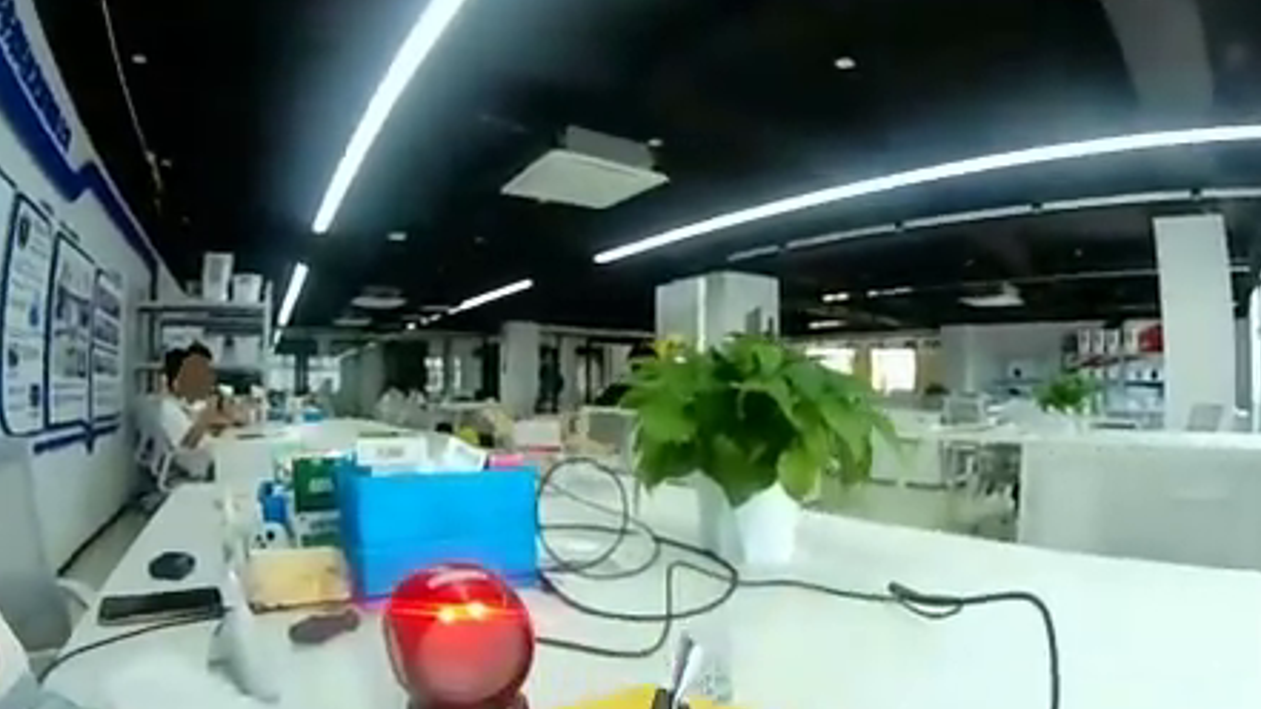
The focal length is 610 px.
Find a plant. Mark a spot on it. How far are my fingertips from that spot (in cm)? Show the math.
Where the fingertips would meet: at (753, 652), depth ≈ 12.8 cm
Plant: at (744, 413), depth ≈ 74.2 cm
Ahead = object depth - fingertip depth = 74.2 - 12.8 = 61.4 cm
Right of the fingertips ≈ 4.0 cm
Down from the fingertips ≈ -4.6 cm
Total distance = √(ahead² + right² + down²) = √(61.4² + 4.0² + (-4.6)²) = 61.7 cm
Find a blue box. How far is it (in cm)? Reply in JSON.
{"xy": [410, 521], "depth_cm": 59.1}
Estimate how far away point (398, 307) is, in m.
5.382
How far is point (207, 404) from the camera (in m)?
2.511
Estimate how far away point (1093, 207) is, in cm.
384.4
